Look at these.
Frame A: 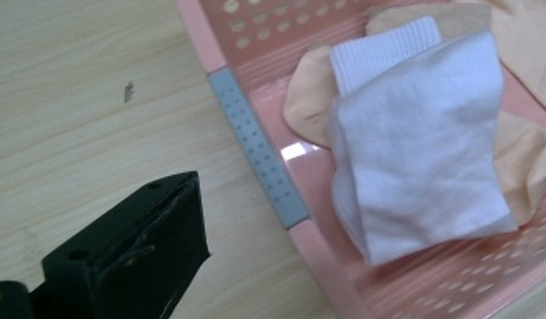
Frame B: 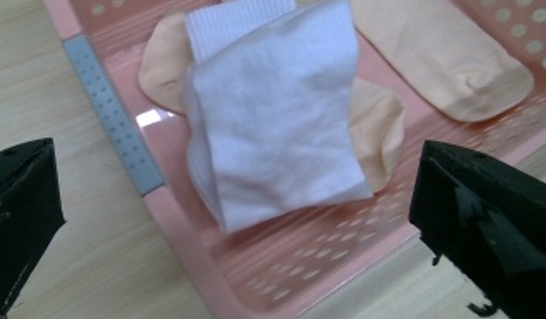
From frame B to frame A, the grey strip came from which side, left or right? Left.
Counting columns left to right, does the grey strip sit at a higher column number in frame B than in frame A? No.
